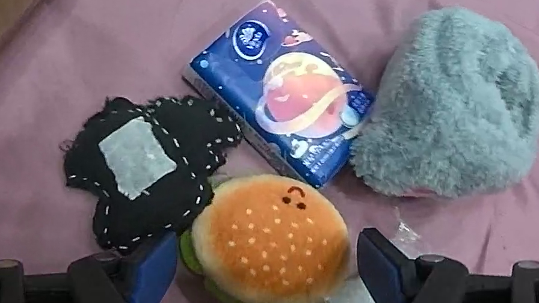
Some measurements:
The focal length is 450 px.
Edge to edge, how wide is the blue tissue pack at <302, 110>, in inches? Format: JSON
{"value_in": 2.6}
How far do you reckon the grey fluffy plush at <455, 123> is from the blue tissue pack at <302, 110>, in inches? Format: JSON
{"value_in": 2.3}
Of the orange plush burger at <268, 245> and the blue tissue pack at <302, 110>, which lies nearer to the camera? Format: JSON
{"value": "orange plush burger"}
Please tell me the depth of the grey fluffy plush at <455, 123> as seen from the camera. Use inches. Format: JSON
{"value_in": 5.8}
